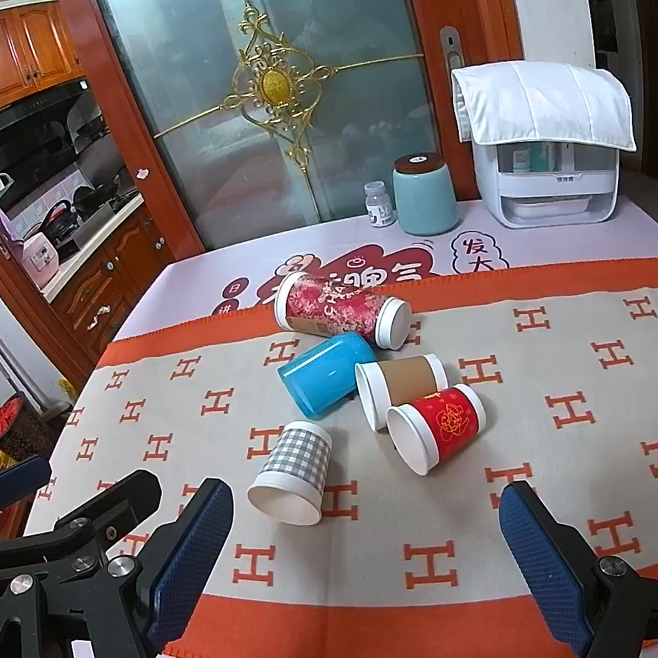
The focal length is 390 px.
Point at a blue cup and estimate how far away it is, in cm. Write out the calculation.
Pixel: (318, 377)
Endpoints: (292, 396), (368, 345)
Apparent span = √((368 - 292)² + (396 - 345)²) = 92 px
Real span ≈ 10.5 cm
Depth = focal length · real span / apparent span = 390 · 10.5 / 92 = 44.5 cm
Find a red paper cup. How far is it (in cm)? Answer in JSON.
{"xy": [428, 429], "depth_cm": 34.4}
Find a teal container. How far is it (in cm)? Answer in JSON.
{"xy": [424, 193], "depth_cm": 61.8}
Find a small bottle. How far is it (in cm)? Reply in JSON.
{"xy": [378, 202], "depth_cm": 70.8}
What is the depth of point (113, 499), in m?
0.121
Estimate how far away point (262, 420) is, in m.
0.480
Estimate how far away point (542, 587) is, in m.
0.088
